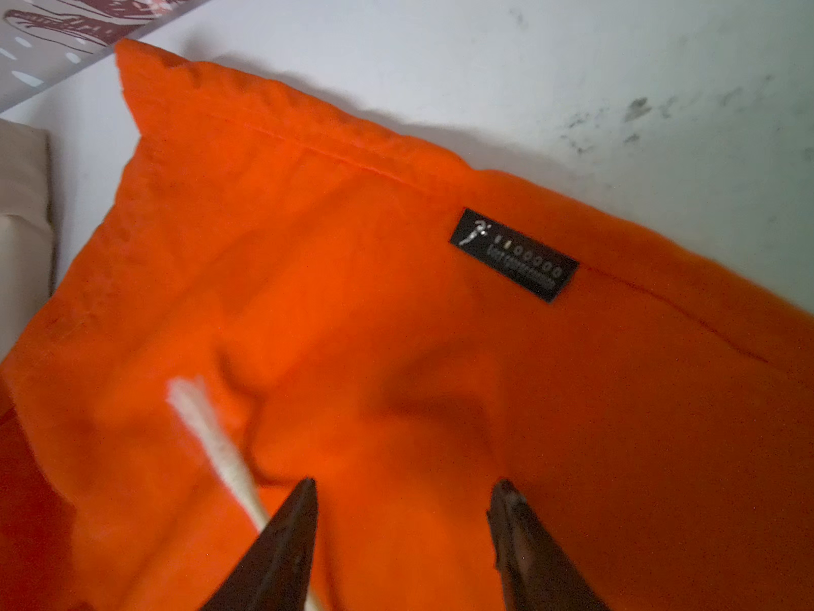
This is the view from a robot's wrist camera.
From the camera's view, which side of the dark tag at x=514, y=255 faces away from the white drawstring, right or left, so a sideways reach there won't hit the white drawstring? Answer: right
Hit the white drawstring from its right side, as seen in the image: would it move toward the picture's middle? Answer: no
